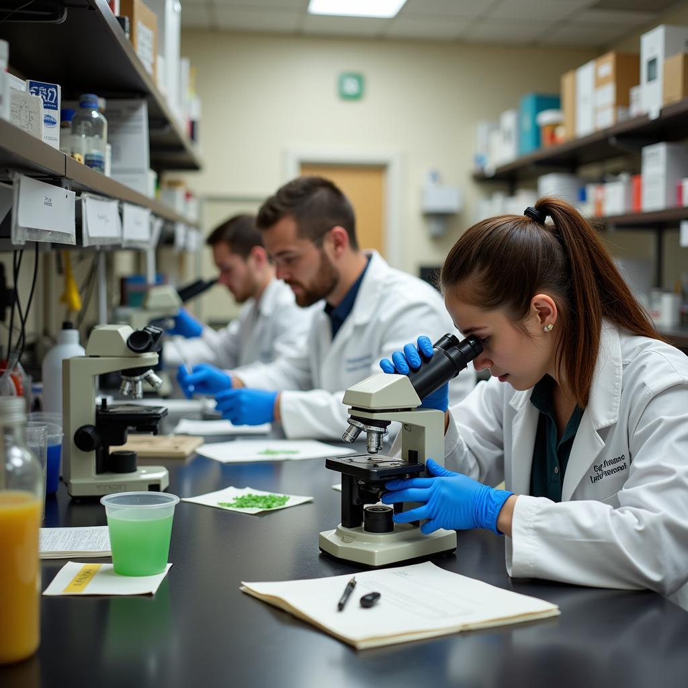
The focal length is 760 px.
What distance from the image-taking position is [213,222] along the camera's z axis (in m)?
5.55

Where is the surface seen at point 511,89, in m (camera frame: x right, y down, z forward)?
(1.26, -1.91, 5.72)

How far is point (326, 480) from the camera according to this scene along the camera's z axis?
1.74 m

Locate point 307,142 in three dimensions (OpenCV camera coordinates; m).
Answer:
(-0.27, -1.48, 5.58)

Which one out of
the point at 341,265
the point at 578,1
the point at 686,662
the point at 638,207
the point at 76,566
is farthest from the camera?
the point at 578,1

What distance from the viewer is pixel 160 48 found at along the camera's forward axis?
107 inches

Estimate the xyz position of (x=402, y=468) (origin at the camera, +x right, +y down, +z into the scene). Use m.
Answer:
(0.09, 0.19, 1.19)

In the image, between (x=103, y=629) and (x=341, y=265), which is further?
(x=341, y=265)

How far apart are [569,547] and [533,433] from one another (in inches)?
16.5

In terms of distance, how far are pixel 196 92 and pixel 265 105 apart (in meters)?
0.50

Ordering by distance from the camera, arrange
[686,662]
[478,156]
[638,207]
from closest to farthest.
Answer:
[686,662] < [638,207] < [478,156]

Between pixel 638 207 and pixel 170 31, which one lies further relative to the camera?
pixel 638 207

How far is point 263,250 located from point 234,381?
1340 millimetres

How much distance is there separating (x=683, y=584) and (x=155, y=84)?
1.99 meters

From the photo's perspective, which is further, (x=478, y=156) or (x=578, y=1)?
(x=478, y=156)

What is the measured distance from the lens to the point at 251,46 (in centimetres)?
544

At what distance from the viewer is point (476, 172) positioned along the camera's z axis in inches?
224

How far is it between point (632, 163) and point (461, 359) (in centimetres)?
420

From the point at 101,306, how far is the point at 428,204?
361 centimetres

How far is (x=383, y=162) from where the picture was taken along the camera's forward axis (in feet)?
18.6

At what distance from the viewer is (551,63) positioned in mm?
5719

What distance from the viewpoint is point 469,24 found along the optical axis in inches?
204

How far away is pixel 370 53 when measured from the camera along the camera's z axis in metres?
5.56
